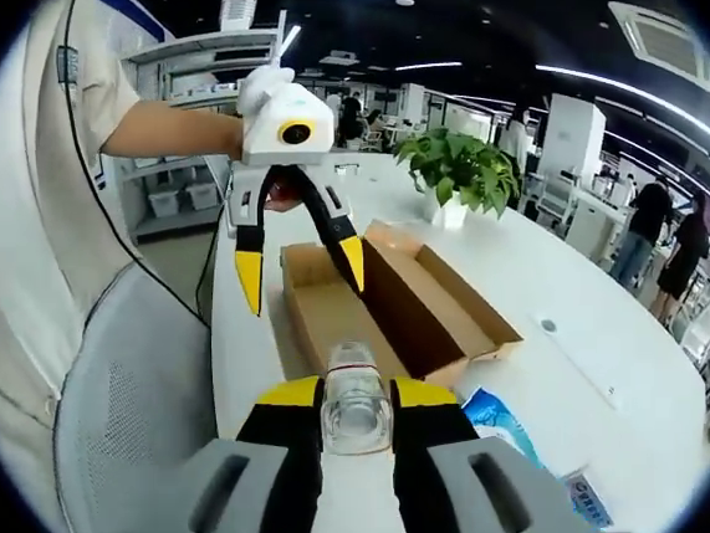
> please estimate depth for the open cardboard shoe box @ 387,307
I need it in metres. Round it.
0.41
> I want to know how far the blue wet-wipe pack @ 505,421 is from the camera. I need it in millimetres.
235
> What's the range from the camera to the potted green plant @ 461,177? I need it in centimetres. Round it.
63
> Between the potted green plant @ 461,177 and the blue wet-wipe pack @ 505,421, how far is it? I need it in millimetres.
592
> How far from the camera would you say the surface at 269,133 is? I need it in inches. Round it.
7
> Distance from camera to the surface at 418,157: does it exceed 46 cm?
Yes
